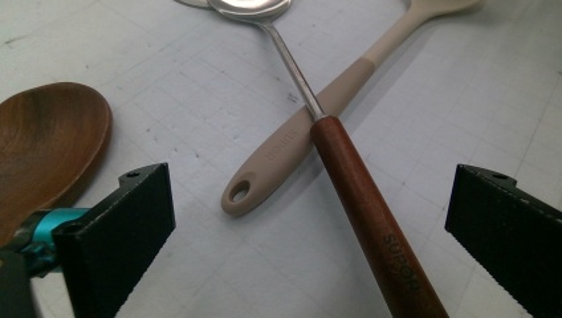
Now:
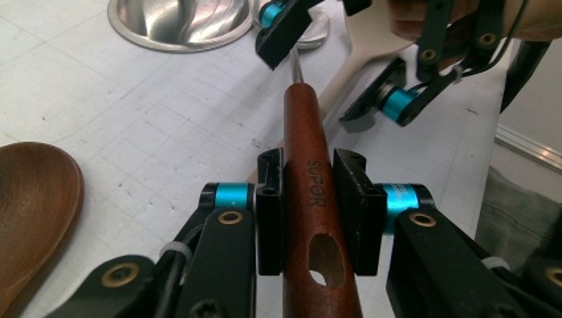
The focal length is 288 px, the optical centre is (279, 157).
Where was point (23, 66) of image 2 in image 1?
[76, 22]
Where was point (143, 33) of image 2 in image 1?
out of view
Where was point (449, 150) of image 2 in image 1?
[531, 118]
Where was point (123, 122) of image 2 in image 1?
[159, 72]
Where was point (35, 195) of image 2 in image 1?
[68, 132]
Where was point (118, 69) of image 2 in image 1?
[160, 24]
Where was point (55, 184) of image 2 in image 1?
[86, 123]
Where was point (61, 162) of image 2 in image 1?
[94, 102]
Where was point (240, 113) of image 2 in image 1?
[278, 67]
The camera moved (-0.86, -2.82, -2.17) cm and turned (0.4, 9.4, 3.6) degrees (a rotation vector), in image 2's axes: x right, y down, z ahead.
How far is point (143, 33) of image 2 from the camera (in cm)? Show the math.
Same point in image 1: out of view, so can't triangulate
Depth: about 26.5 cm
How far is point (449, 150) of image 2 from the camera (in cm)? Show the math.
Same point in image 1: (531, 118)
Lens distortion: small
Without the rotation = (531, 118) rotated by (-0.4, -9.4, -3.6) degrees = (455, 112)
Shift in y = 112 - 150 = -38 px
Pixels from centre = 112 - 157 = -45 px
Depth = (focal length * move down - pixels from centre * move ahead) / shift = (288 * (-2.82) - (-45) * (-2.17)) / (-38) = (-812.16 - 97.65) / (-38) = -909.81 / (-38) = 23.9 cm
